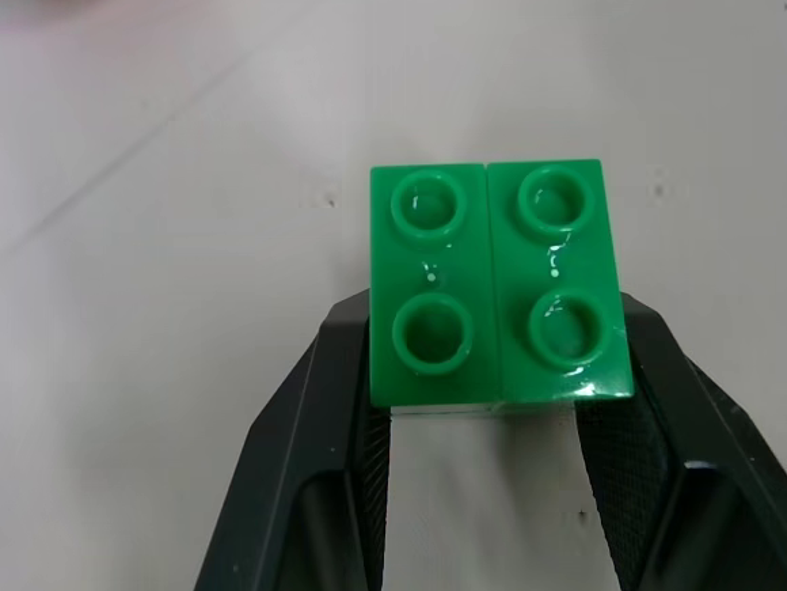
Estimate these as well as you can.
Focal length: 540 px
breadth of the studded green cube at 497,303 - 33 millimetres.
depth to the studded green cube at 497,303 - 71 millimetres.
